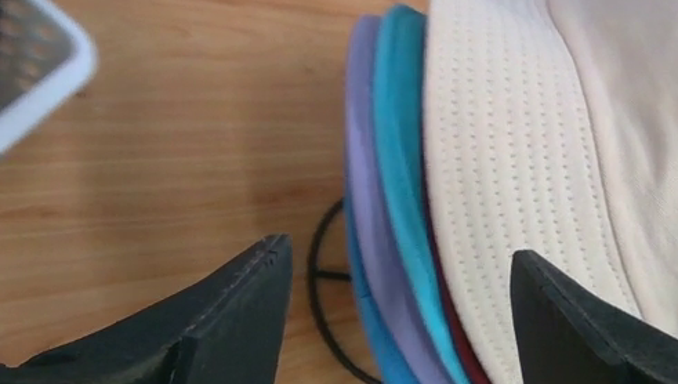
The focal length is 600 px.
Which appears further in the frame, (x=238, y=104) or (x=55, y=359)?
(x=238, y=104)

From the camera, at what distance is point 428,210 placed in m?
0.205

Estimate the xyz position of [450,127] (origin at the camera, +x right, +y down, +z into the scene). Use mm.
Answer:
(39, -22, 203)

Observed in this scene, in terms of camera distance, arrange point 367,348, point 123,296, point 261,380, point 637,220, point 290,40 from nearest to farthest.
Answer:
point 261,380
point 637,220
point 123,296
point 367,348
point 290,40

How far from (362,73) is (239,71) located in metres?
0.195

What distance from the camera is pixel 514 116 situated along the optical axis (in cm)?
20.7

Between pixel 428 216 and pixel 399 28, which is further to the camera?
pixel 399 28

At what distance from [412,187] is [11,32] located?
199 millimetres

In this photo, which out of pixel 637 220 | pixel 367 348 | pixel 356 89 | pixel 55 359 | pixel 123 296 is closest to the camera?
pixel 55 359

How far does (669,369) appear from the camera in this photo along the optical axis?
0.232 feet

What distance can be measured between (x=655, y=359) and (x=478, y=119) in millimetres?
138

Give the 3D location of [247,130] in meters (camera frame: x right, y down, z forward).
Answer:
(-0.058, -0.040, 0.393)

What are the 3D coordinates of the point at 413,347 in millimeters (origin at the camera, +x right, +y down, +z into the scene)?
(27, 56, 215)

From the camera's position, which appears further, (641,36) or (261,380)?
(641,36)

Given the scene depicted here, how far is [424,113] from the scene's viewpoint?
20.4 centimetres

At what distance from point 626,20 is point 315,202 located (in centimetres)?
23.3

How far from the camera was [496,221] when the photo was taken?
200 millimetres

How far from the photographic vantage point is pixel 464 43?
0.213 metres

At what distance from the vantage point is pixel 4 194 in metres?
0.309

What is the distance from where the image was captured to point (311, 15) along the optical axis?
45.3cm

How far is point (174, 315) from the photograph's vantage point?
0.317 feet

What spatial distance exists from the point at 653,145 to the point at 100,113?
286 millimetres

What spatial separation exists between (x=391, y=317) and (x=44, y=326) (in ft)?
0.590
